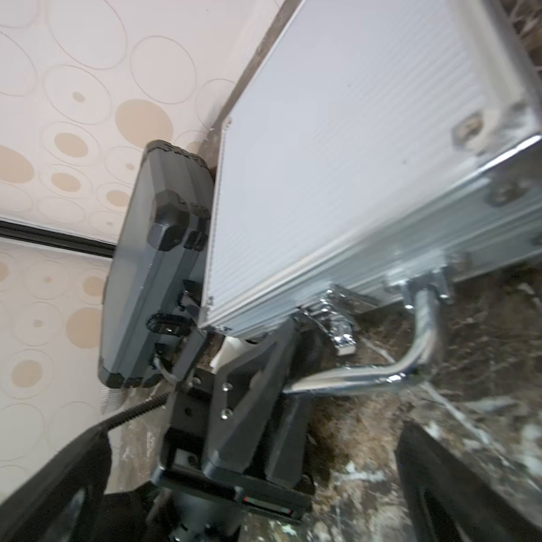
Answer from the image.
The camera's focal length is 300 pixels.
Input: How far into the scene is the dark grey case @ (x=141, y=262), counting from the camera in mm? No need to be exact. Return JSON.
Output: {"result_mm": 365}
Input: how much left or right till im lined up with the dark grey case
I need it in mm. No need to be exact. Return JSON. Positive means right.
Output: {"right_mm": -137}
